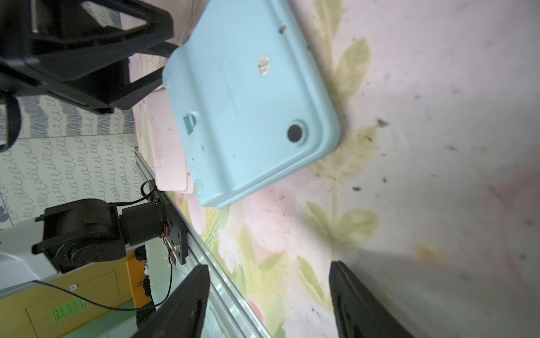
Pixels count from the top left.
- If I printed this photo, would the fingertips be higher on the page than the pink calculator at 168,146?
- No.
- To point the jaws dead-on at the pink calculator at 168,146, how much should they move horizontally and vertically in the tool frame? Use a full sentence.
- To face the pink calculator at 168,146 head-on, the hand should translate 11.7 centimeters to the left and 0.7 centimeters up.
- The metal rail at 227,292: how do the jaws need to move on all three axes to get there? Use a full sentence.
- The displacement from the fingertips to the metal rail at 227,292 in the end-effector frame is 4.6 centimeters to the left, 13.0 centimeters down and 7.0 centimeters forward.
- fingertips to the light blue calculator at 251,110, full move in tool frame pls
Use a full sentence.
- The move that takes the tool tip to the light blue calculator at 251,110, in its own frame, is 1.0 centimeters to the left, 6.6 centimeters up and 4.3 centimeters forward.
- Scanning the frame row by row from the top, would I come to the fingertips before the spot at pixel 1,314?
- Yes.
